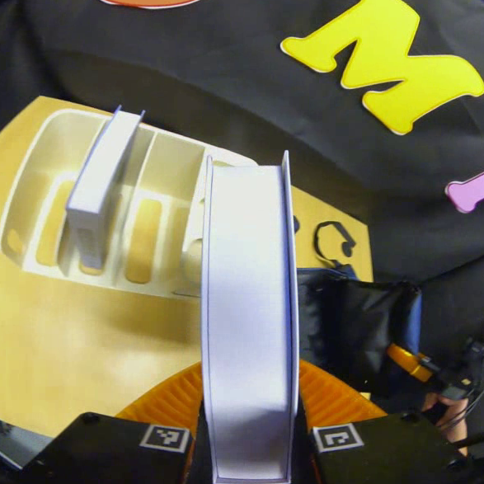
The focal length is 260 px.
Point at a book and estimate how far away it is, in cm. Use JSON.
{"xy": [248, 313], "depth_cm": 10.2}
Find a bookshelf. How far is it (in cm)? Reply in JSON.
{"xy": [50, 157], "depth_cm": 29.4}
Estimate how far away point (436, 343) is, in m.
0.84
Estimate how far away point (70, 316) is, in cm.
31.9
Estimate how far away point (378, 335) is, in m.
0.42
